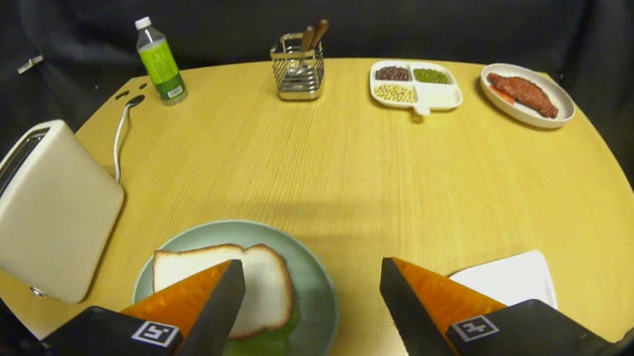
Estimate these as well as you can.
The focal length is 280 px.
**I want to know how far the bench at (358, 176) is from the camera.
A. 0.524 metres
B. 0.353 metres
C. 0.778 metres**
B.

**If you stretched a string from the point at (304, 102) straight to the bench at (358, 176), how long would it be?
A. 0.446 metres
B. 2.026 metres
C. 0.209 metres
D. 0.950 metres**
C.

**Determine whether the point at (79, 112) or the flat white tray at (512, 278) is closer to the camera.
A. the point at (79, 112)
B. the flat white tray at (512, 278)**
B.

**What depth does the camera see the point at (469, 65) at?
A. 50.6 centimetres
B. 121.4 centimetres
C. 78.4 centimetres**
A.

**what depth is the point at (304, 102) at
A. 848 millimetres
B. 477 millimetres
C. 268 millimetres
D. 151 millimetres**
B.

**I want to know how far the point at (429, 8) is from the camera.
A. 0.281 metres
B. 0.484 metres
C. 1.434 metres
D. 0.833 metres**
B.

